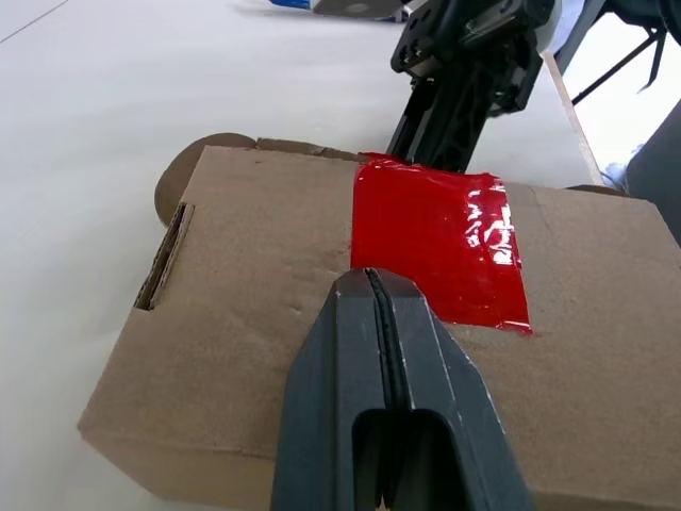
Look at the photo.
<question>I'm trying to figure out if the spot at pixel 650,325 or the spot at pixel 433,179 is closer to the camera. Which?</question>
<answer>the spot at pixel 650,325</answer>
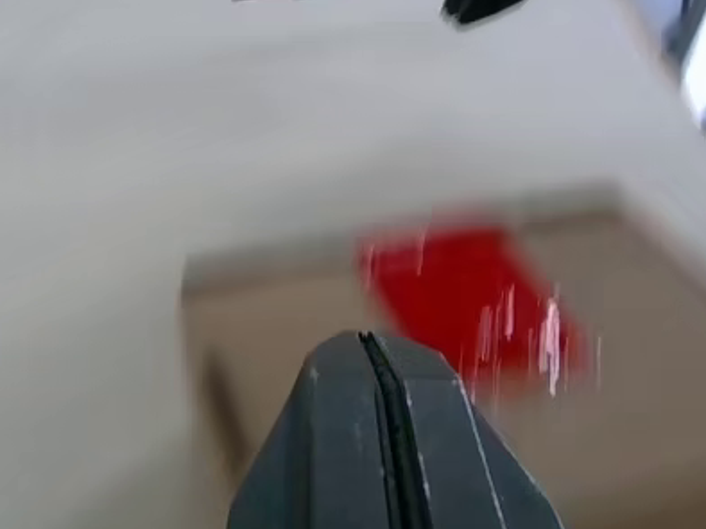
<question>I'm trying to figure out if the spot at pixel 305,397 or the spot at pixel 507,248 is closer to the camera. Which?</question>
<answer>the spot at pixel 305,397</answer>
